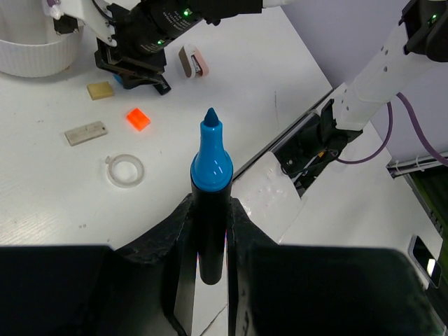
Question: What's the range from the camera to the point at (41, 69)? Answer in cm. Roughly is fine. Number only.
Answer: 37

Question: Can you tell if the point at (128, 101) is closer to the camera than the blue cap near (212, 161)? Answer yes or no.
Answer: no

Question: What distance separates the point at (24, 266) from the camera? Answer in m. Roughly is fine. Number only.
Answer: 0.03

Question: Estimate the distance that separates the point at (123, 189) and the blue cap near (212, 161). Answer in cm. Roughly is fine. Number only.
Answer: 35

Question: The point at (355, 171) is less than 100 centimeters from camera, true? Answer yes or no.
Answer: yes

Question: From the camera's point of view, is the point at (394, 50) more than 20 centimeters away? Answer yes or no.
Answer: yes

